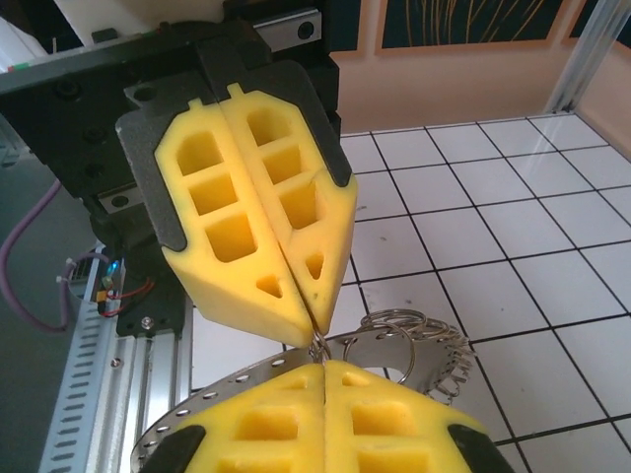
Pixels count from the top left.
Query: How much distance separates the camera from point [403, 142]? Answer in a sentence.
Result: The camera is separated from point [403, 142] by 667 mm.
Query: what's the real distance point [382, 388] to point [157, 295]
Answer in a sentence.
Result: The direct distance between point [382, 388] and point [157, 295] works out to 424 mm.
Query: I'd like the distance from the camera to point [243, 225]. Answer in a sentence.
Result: Point [243, 225] sits 96 mm from the camera.
